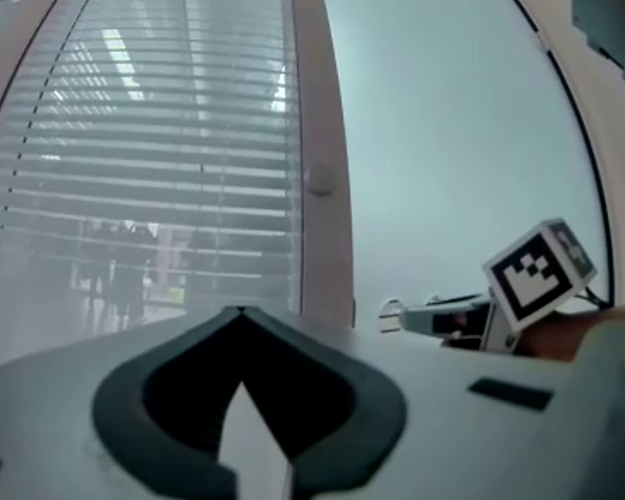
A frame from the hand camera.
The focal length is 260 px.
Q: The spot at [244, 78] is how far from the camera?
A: 26.1cm
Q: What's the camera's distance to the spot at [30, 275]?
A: 18.0cm
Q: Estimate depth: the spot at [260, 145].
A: 26.6cm
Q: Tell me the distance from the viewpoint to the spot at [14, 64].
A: 13.6cm
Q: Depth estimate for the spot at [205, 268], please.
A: 24.7cm
